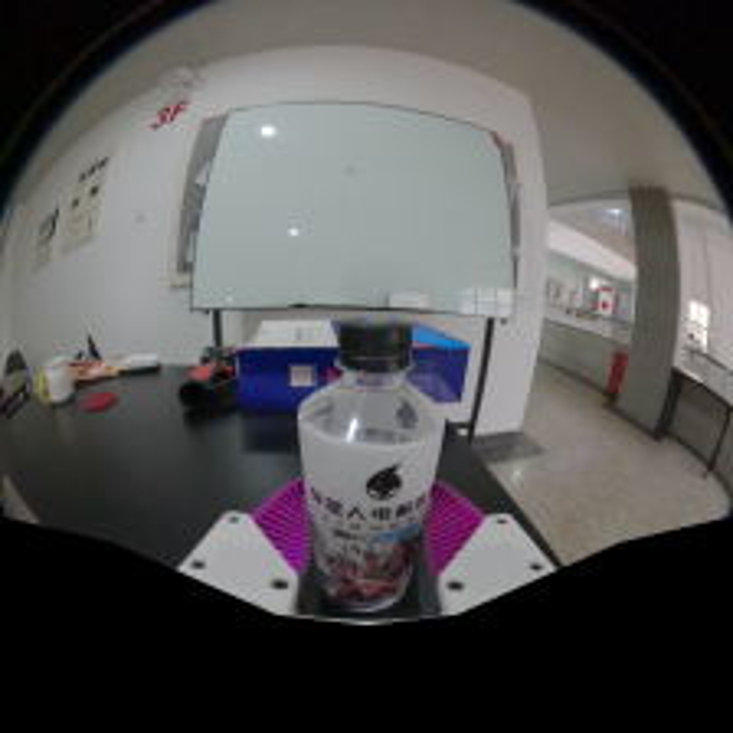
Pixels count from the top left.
what depth is the spot at (x=567, y=217) at
(A) 185 in
(B) 90 in
(C) 129 in
-> (C)
distance the spot at (x=508, y=273) and the spot at (x=135, y=371)
(A) 52 in
(B) 144 in
(C) 86 in
-> (A)
Could you estimate how far the spot at (x=135, y=371) is from the camera?
(A) 22 in
(B) 13 in
-> (A)
How far is the spot at (x=351, y=492) from where the picture was taken?
(A) 4 in
(B) 3 in
(C) 6 in
(D) 8 in
-> (A)
Depth to the spot at (x=557, y=332), please.
(A) 156 in
(B) 339 in
-> (A)
Estimate the distance from the camera to the spot at (x=289, y=466).
(A) 12 in
(B) 24 in
(C) 6 in
(D) 3 in
-> (A)
